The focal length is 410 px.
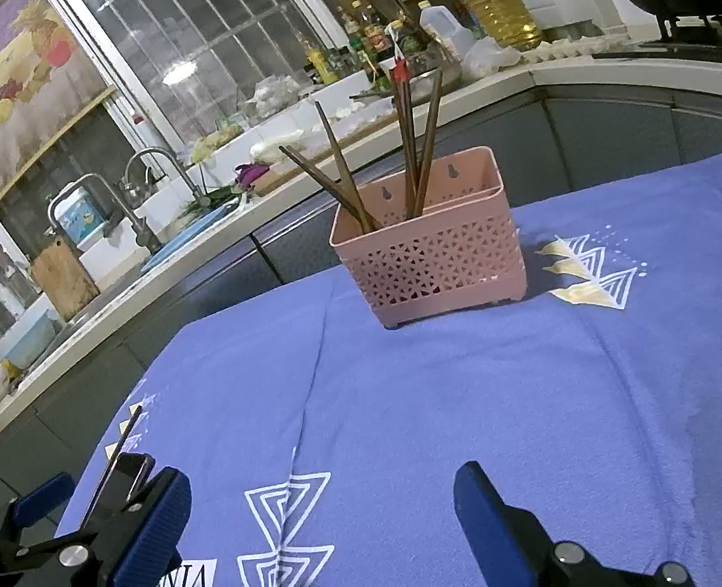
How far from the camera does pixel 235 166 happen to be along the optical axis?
1221mm

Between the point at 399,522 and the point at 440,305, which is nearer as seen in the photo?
the point at 399,522

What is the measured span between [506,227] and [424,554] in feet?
0.833

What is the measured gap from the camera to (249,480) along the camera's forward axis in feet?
1.059

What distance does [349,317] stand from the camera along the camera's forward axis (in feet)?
1.529

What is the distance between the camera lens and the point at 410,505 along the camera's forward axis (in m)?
0.242

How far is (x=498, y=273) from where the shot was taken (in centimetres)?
35.0

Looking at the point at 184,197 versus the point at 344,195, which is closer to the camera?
the point at 344,195

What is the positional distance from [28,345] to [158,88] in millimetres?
1017

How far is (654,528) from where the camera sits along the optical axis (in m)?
0.153

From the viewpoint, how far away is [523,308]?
347 millimetres

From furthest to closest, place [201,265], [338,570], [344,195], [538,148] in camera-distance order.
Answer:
[538,148], [201,265], [344,195], [338,570]

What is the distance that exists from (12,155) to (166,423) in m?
1.343

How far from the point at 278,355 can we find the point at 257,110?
40.17 inches

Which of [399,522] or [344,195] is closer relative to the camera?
[399,522]

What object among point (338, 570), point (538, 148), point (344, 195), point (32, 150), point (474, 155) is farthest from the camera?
point (32, 150)

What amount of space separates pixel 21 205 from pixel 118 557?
164.3 cm

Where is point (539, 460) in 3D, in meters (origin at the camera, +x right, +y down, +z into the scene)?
(0.115, 0.100, 0.226)

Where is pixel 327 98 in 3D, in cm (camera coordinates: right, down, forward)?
(-9.3, -64.1, 122.9)

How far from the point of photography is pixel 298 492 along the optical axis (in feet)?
0.948

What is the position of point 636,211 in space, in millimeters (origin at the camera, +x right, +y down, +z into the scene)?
(313, -108, 385)

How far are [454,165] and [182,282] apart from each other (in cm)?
62.8

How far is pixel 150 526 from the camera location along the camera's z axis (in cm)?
7.6
